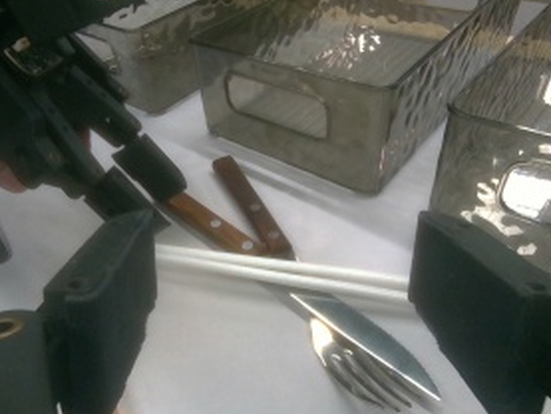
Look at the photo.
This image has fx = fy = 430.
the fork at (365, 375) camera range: 7.4 inches
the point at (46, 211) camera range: 11.4 inches
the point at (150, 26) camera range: 13.1 inches
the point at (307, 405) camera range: 7.3 inches
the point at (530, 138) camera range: 7.6 inches
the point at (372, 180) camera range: 10.8 inches
